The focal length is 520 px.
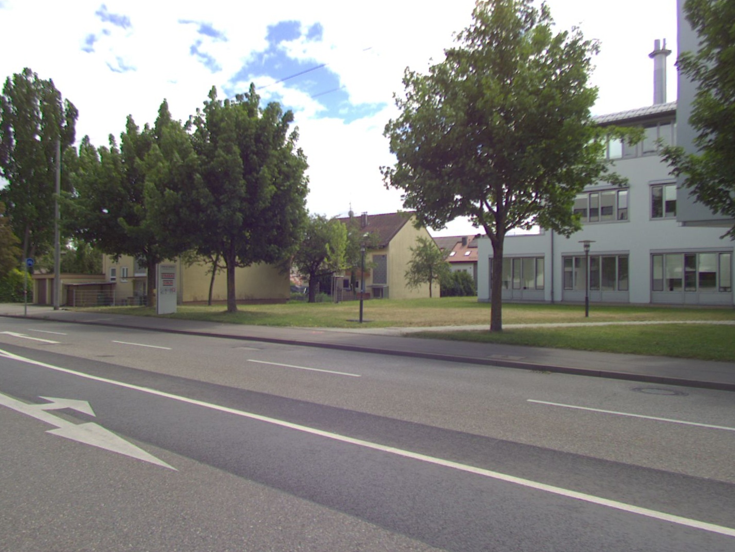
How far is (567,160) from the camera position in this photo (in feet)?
45.7

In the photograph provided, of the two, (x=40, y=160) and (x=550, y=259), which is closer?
(x=550, y=259)

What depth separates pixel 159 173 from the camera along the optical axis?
70.3 ft

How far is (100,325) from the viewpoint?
69.9 ft

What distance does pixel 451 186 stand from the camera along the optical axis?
46.7ft

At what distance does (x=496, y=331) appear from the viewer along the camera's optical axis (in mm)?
15663

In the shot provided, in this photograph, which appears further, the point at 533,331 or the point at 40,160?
the point at 40,160

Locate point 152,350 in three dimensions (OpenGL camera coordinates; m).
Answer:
(-5.20, -1.75, -12.15)

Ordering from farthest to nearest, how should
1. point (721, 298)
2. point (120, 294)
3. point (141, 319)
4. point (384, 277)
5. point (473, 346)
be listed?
point (384, 277), point (120, 294), point (721, 298), point (141, 319), point (473, 346)

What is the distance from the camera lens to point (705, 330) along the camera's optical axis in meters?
14.7

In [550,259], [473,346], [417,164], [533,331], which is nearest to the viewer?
[473,346]

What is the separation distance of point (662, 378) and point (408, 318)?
1225 cm

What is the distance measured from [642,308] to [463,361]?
57.6ft

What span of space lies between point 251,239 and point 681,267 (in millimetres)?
23709

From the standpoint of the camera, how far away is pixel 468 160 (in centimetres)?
1371

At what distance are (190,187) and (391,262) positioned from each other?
39.1 metres

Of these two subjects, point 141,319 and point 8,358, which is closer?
point 8,358

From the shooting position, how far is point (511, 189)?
15.1 metres

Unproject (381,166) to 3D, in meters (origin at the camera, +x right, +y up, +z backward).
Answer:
(0.39, 3.09, -15.15)

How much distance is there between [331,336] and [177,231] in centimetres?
943

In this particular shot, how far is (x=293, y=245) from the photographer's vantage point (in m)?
23.6

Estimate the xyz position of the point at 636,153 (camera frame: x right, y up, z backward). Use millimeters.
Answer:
(15551, 6901, -31062)

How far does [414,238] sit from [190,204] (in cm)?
4358
